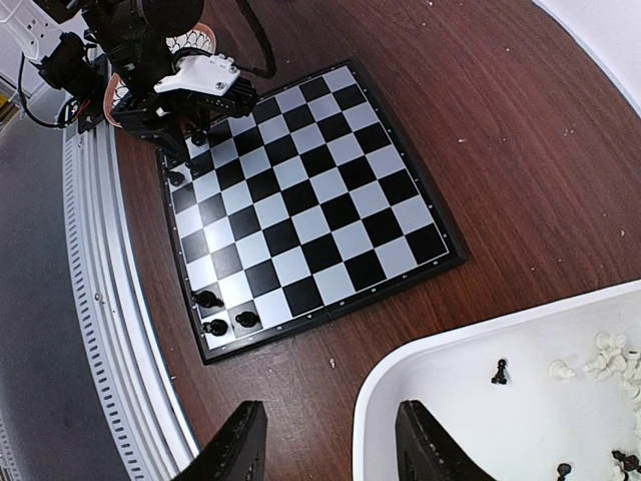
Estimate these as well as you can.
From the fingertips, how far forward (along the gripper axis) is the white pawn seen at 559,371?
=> 12.8cm or so.
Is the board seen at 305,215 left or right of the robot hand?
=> Pretty sure it's left.
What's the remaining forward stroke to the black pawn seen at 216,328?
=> Roughly 19.6cm.
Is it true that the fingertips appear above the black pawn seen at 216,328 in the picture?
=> No.
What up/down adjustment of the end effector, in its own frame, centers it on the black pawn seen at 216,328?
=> Move 12.5cm down.
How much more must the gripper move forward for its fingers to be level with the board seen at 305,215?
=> 25.7cm.
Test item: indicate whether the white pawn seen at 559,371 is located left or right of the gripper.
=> Hmm, right.
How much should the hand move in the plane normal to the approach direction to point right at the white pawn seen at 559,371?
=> Move 23.0cm right and 14.0cm down.
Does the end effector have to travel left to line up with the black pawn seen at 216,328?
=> yes
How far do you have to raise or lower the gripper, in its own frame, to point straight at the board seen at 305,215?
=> Go 2.8cm down.
